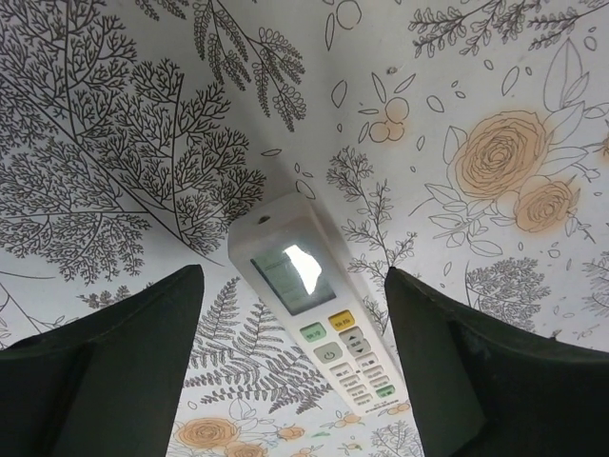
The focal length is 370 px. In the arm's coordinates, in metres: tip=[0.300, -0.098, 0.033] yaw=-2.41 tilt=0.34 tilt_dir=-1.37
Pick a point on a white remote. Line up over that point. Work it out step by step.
White remote: pixel (280, 249)
Spot straight below the gripper: (293, 277)
Offset right in the picture ≈ -0.004 m
Offset up in the picture ≈ 0.015 m
Picture right, in the arm's axes = (cos(yaw), sin(yaw)) = (cos(-2.41), sin(-2.41)) = (-0.744, -0.668)
Picture up, in the arm's axes = (-sin(yaw), cos(yaw)) = (0.668, -0.744)
Move = offset right × picture right + offset up × picture up = -0.004 × (-0.744, -0.668) + 0.015 × (0.668, -0.744) = (0.013, -0.008) m
Target = tip + move = (0.300, -0.098) + (0.013, -0.008) = (0.313, -0.106) m
Length of the move = √(0.013² + (-0.008)²) = 0.015 m
Lined up to begin with (within 0.02 m)? 0.015 < 0.02, so yes
